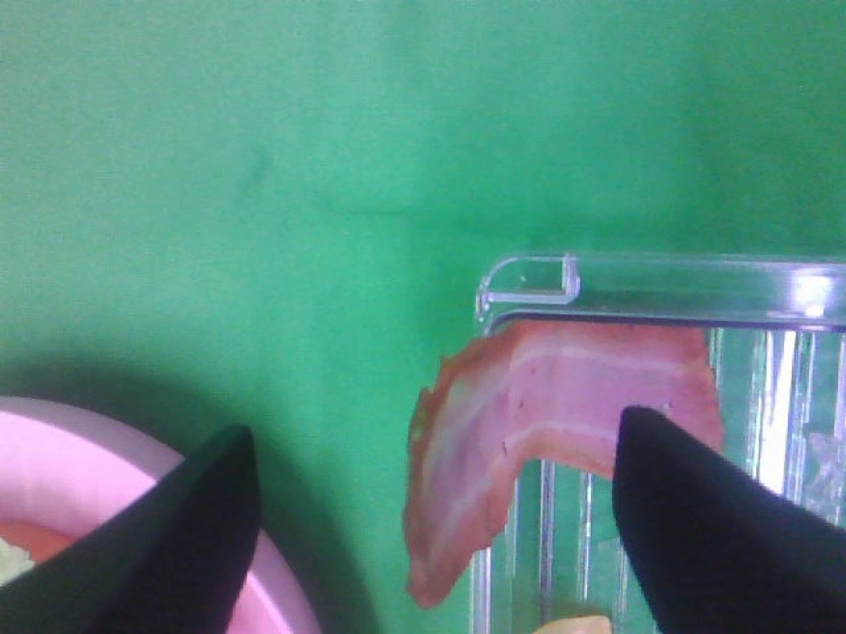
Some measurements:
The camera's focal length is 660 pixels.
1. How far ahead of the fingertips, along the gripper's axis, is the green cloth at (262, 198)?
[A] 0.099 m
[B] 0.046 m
A
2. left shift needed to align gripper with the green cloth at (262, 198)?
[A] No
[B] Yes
B
